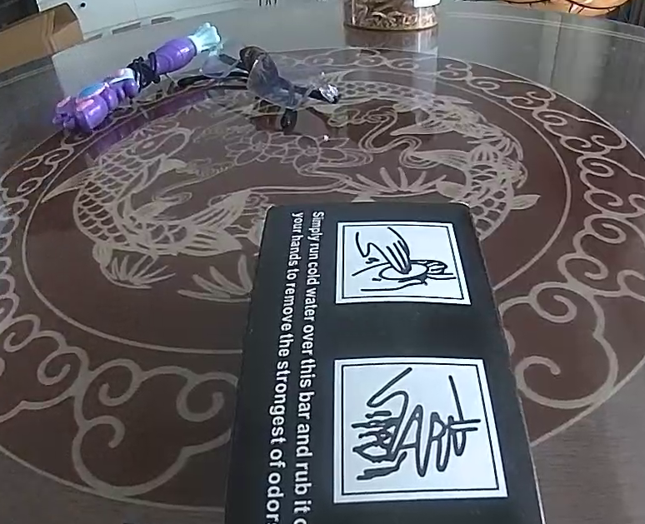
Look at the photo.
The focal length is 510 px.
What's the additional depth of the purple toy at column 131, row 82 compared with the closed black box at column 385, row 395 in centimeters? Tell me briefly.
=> Approximately 21 centimeters.
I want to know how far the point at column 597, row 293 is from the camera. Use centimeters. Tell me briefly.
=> Looks like 16 centimeters.
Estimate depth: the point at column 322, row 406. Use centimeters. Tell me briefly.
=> Approximately 9 centimeters.
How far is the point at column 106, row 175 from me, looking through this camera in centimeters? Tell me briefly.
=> Somewhere near 25 centimeters.
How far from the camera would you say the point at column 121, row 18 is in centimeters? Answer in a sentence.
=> I'd say 259 centimeters.
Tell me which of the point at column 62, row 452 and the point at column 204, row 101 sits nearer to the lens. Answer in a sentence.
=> The point at column 62, row 452 is in front.
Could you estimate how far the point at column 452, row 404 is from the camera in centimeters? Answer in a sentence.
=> I'd say 9 centimeters.
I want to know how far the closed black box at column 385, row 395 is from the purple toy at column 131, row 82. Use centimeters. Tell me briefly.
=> Somewhere around 29 centimeters.
